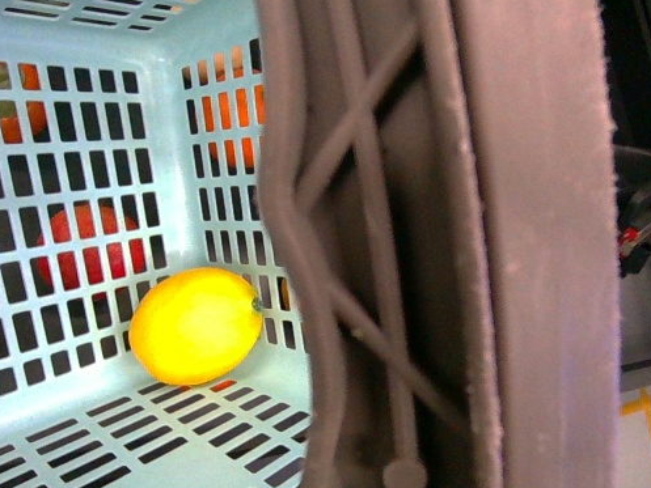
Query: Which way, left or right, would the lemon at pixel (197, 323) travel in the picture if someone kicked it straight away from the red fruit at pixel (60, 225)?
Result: right
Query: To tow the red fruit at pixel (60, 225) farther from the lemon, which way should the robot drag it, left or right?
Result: left
